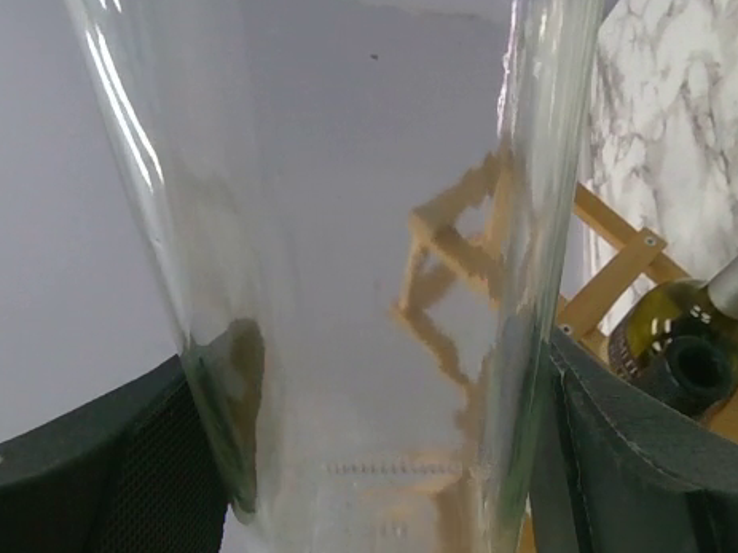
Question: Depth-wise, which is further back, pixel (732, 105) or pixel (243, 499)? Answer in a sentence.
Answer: Given pixel (732, 105) and pixel (243, 499), the farther one from the lens is pixel (732, 105).

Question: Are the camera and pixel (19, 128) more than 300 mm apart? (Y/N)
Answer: Y

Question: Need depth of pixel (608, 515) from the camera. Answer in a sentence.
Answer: Pixel (608, 515) has a depth from the camera of 77 mm.

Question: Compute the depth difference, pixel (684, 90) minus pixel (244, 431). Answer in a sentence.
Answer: Along the depth axis, pixel (684, 90) lies beyond pixel (244, 431) by 464 mm.

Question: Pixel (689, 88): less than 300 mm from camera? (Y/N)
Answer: N

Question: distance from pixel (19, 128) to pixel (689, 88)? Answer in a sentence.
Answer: The distance separating pixel (19, 128) and pixel (689, 88) is roughly 647 mm.

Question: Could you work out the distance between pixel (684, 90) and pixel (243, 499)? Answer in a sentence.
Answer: In the real scene, pixel (684, 90) and pixel (243, 499) are separated by 581 mm, point to point.

